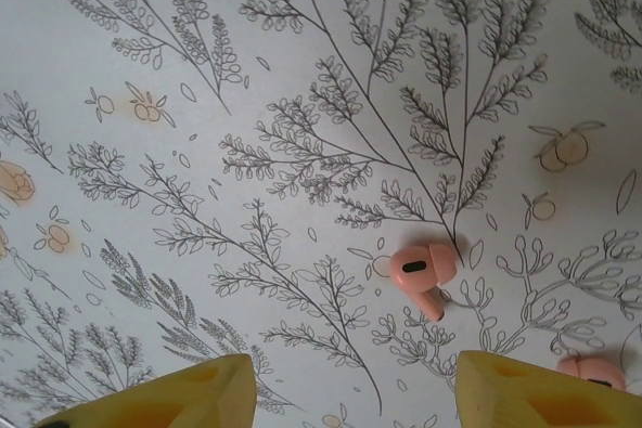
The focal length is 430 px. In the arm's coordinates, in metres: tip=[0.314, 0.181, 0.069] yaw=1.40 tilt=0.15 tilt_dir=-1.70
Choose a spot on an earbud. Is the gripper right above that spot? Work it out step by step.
Earbud: at (420, 268)
Spot straight below the gripper: (378, 242)
Gap right in the image: about 0.014 m
Gap up in the image: about -0.004 m
Image right, in the arm's axes = (cos(yaw), sin(yaw)) = (cos(1.40), sin(1.40)) = (0.170, 0.985)
Image up, in the arm's axes = (-sin(yaw), cos(yaw)) = (-0.985, 0.170)
Move = gap right * image right + gap up * image up = 0.014 * (0.170, 0.985) + (-0.004) * (-0.985, 0.170) = (0.006, 0.013) m
New position = tip + move = (0.314, 0.181) + (0.006, 0.013) = (0.320, 0.194) m
Length of the move = sqrt(0.006^2 + 0.013^2) = 0.014 m
Lined up (within 0.02 m)? 0.014 < 0.02, so yes
